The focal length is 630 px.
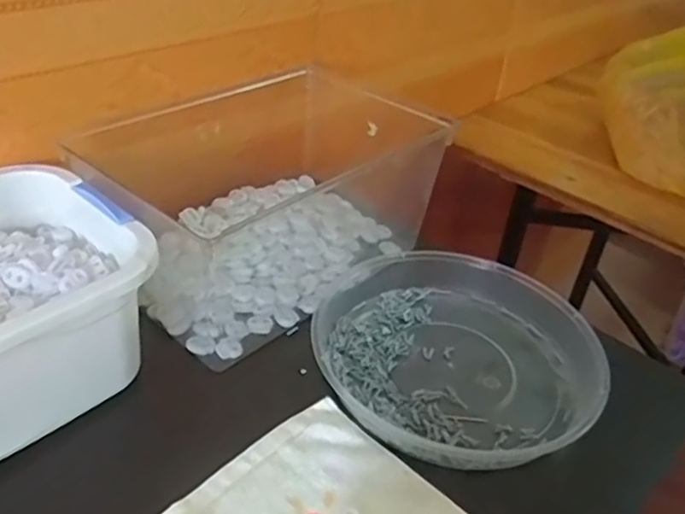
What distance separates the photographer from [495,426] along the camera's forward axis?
1.585 feet

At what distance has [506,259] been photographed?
1208 mm

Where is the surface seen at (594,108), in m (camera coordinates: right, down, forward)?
(0.404, -0.239, 1.007)

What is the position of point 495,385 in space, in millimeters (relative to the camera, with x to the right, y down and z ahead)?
(127, 107, 520)

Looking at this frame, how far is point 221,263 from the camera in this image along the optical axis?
593 mm

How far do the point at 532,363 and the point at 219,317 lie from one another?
280 mm

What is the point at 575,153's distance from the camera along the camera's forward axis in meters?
0.968

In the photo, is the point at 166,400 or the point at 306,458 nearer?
the point at 306,458

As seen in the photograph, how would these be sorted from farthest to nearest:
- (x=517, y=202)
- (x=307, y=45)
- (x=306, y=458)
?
(x=517, y=202)
(x=307, y=45)
(x=306, y=458)

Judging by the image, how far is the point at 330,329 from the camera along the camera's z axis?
546 mm

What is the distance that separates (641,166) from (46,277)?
78.4 centimetres

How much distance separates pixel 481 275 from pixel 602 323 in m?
1.324

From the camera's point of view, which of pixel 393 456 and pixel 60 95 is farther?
pixel 60 95

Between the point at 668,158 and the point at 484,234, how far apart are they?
2.778 feet

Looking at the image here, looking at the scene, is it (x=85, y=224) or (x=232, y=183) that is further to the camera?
(x=232, y=183)

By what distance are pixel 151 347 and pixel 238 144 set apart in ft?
0.926

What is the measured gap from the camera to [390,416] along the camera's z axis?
0.468 metres

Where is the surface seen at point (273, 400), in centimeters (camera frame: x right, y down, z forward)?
(-5.6, 11.6, 50.7)

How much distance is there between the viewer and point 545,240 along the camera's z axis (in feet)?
5.528

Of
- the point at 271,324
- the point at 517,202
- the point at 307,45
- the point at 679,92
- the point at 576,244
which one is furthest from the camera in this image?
the point at 576,244

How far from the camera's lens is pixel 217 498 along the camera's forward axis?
41.2 cm

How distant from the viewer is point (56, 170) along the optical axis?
506 millimetres

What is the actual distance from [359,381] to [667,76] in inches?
27.50
